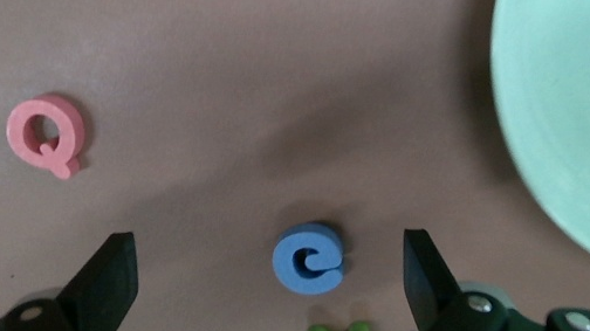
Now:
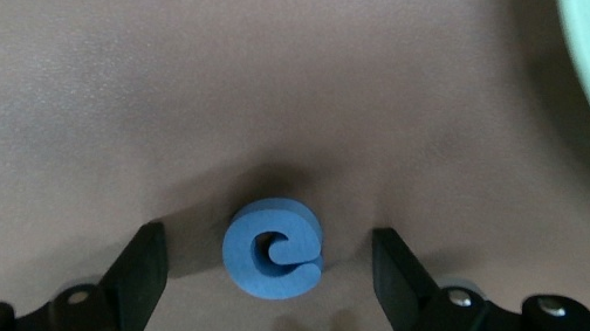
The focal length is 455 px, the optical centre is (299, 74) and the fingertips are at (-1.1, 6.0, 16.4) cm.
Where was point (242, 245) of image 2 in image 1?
[286, 257]
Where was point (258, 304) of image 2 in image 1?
[297, 297]
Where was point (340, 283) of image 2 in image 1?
[356, 282]
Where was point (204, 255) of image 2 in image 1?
[259, 263]
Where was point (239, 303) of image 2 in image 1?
[284, 296]
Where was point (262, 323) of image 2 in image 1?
[300, 310]
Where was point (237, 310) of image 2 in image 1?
[282, 301]
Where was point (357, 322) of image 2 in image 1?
[368, 310]
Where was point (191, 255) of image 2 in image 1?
[249, 263]
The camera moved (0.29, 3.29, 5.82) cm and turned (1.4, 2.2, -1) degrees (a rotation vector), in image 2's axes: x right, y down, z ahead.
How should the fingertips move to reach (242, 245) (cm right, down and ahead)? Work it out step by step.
In image 1: (286, 257)
Lens distortion: small
Corrected for the turn = (286, 257) rotated by (-1.4, -2.2, 1) degrees = (265, 270)
Shift in y = 270 - 245 = 25 px
Pixels from centre = 270 - 74 = 196 px
Depth = (focal length × move down - pixels from centre × move ahead) / shift = (455 × 3.29 - 196 × 5.82) / 25 = (1496.95 - 1140.72) / 25 = 356.23 / 25 = 14.2 cm
Right of the camera = (x - centre x) × depth / focal length = (242 - 299) × 14.2 / 455 = -1.8 cm
Down from the camera = (y - centre y) × depth / focal length = (245 - 74) × 14.2 / 455 = 5.3 cm
From the fingertips = (right, down, depth) - fingertips = (-1.8, 5.3, 14.2) - (-1.1, 6.0, 16.4) = (-0.7, -0.7, -2.2) cm
If I closed now, would that point be between the fingertips? yes
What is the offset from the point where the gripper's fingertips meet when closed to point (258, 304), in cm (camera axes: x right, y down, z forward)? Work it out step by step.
In image 1: (297, 297)
Lens distortion: small
Corrected for the turn = (297, 297) rotated by (-1.4, -2.2, 1) degrees = (275, 311)
Shift in x = 275 - 258 = 17 px
Pixels from centre = 275 - 299 = -24 px
Depth = (focal length × move right - pixels from centre × move ahead) / shift = (455 × 0.29 - (-24) × 5.82) / 17 = (131.95 - (-139.68)) / 17 = 271.63 / 17 = 16.0 cm
Right of the camera = (x - centre x) × depth / focal length = (258 - 299) × 16.0 / 455 = -1.4 cm
Down from the camera = (y - centre y) × depth / focal length = (304 - 74) × 16.0 / 455 = 8.1 cm
From the fingertips = (right, down, depth) - fingertips = (-1.4, 8.1, 16.0) - (-1.1, 6.0, 16.4) = (-0.3, 2.1, -0.4) cm
If I closed now, would that point be between the fingertips? no
